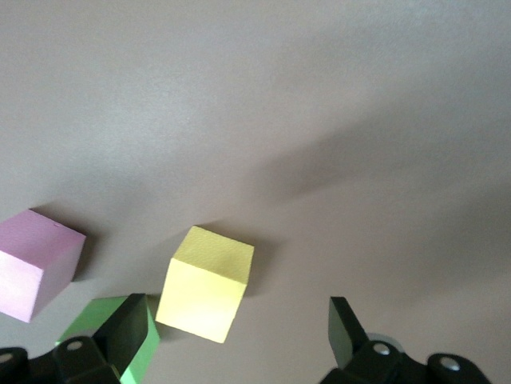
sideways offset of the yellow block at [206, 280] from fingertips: Left: 2.9 centimeters
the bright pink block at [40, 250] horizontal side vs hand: Left
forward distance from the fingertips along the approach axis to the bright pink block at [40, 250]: 9.5 centimeters
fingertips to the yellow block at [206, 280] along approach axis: 7.3 centimeters
